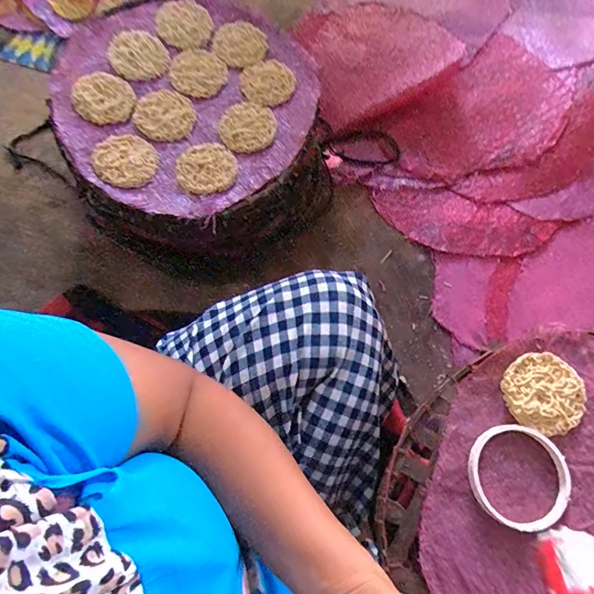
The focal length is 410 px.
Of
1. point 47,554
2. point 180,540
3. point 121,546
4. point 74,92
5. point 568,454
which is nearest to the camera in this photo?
point 47,554

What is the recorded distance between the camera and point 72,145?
0.513 m

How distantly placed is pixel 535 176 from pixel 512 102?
0.144 m

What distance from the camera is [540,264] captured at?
2.106 ft

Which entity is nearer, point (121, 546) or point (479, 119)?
point (121, 546)

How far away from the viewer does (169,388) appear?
1.085 ft

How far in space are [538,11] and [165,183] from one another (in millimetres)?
795

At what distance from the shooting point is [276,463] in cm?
33.0

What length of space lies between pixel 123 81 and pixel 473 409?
577mm

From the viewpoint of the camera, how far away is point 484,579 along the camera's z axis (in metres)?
0.345

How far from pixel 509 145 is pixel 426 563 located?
0.639m

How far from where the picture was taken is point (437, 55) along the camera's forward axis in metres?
0.705

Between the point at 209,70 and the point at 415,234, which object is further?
the point at 415,234

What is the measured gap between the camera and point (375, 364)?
442 mm

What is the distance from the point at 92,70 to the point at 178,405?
19.02 inches

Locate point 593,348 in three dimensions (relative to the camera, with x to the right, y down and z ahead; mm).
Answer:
(299, 52, 407)

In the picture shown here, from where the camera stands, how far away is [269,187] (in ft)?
1.740

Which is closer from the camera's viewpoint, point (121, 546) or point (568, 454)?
point (121, 546)

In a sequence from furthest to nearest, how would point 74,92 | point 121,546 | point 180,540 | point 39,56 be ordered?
1. point 39,56
2. point 74,92
3. point 180,540
4. point 121,546

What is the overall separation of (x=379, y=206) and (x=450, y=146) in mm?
165

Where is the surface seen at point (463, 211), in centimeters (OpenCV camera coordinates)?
(27.9, -14.3, 68.2)

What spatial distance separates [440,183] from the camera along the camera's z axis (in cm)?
69.8

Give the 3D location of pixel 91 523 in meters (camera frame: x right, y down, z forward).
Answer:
(-0.096, 0.106, 0.192)
